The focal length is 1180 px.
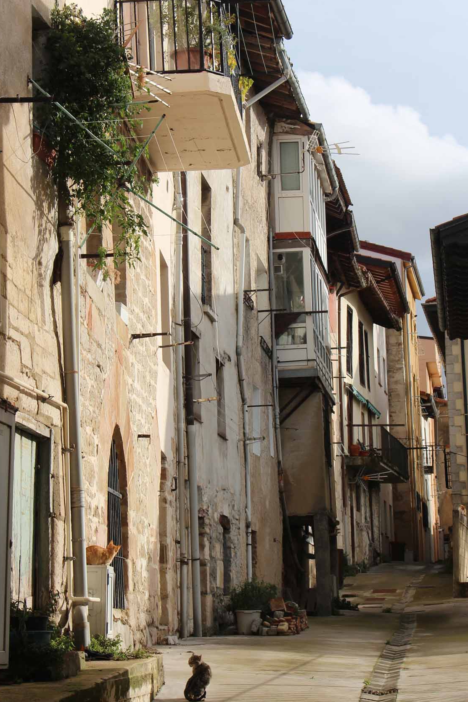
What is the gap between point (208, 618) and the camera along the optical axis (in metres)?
15.8

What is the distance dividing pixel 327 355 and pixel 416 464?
2279 centimetres

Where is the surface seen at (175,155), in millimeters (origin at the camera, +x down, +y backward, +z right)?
(-2213, -13316, -663)

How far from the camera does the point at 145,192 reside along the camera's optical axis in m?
11.2

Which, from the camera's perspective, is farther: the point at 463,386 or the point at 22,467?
the point at 463,386

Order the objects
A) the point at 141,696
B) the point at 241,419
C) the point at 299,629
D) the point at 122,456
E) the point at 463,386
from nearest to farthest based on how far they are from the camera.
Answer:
the point at 141,696 → the point at 122,456 → the point at 299,629 → the point at 241,419 → the point at 463,386

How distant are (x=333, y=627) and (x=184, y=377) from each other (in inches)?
181

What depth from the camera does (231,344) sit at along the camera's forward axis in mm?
19547

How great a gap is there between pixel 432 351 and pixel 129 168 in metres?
53.0

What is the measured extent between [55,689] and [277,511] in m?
17.1

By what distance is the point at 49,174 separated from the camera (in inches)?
362

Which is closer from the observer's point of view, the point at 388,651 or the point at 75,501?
the point at 75,501

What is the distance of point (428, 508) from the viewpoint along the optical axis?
5391 centimetres

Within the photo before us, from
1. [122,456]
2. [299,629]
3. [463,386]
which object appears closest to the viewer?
[122,456]

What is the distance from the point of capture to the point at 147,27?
12.8 meters

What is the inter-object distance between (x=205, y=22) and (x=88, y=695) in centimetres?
782

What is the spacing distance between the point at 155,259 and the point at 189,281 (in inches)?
79.0

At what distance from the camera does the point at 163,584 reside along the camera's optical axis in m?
14.0

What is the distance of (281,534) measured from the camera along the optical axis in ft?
78.4

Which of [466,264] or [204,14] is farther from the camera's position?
[466,264]

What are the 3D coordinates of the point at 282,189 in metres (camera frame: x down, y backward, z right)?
(-3.33, -24.31, 1.01)

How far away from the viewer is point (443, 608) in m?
20.9

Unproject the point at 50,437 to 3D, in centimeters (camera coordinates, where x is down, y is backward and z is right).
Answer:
(65, -883, -138)
